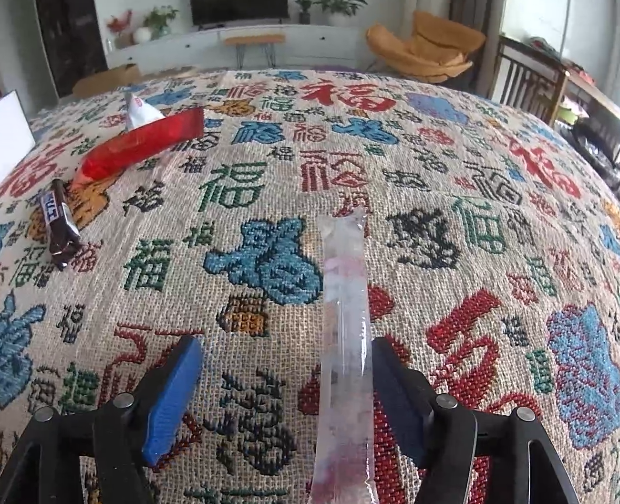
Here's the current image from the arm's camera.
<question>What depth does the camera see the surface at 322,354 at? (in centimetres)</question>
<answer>11.2</answer>
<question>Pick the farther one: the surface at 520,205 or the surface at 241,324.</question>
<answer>surface at 520,205</answer>
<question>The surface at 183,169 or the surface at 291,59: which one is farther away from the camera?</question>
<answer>surface at 291,59</answer>
